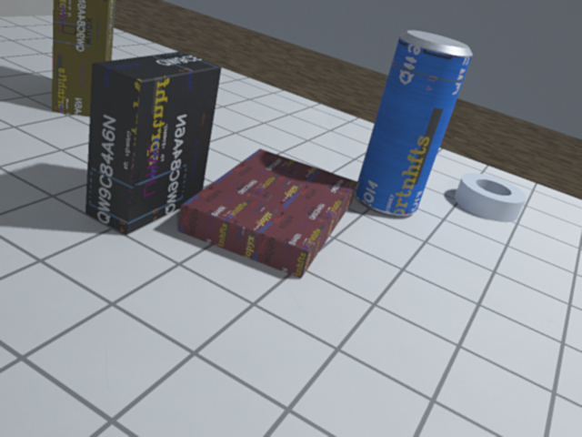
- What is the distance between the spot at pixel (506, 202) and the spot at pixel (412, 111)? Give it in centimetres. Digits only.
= 13.4
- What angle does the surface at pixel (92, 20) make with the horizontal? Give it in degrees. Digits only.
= 90
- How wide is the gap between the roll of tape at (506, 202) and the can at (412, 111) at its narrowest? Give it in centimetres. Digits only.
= 5.1
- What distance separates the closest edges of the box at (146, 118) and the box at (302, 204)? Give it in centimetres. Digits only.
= 1.0
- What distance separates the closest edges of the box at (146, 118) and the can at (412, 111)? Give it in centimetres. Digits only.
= 12.7
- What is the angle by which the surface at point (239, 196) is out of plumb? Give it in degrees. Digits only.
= 90
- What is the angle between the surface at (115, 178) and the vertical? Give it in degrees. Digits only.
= 0
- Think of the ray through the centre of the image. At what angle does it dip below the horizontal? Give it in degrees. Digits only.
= 27
